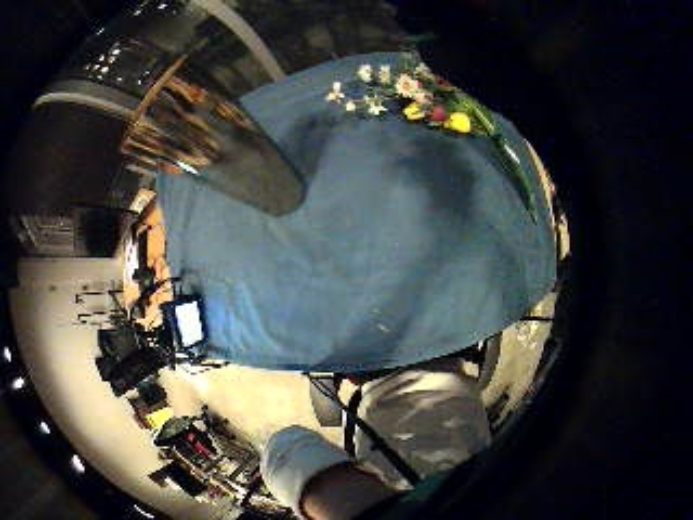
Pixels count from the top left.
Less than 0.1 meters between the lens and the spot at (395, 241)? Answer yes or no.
No
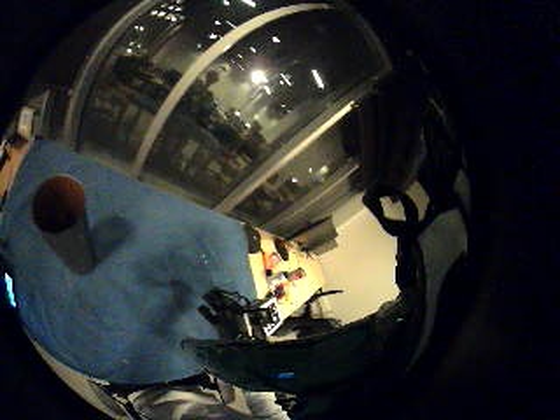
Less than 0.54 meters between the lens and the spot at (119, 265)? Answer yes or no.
Yes
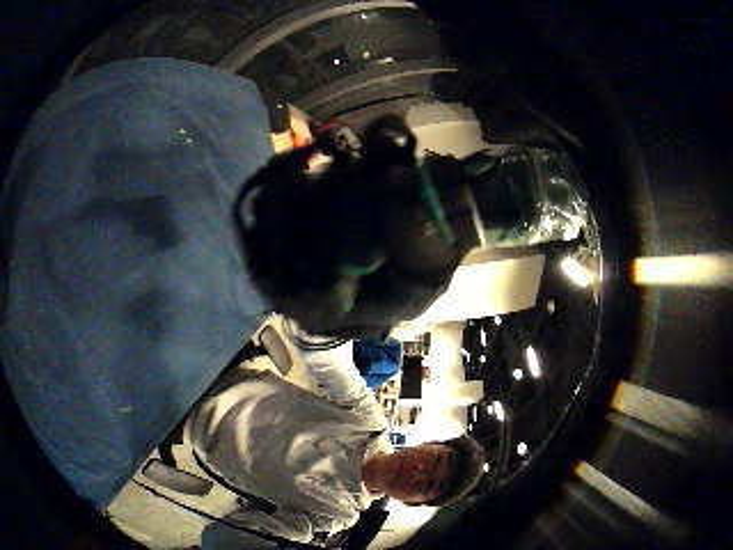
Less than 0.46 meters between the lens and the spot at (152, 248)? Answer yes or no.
Yes
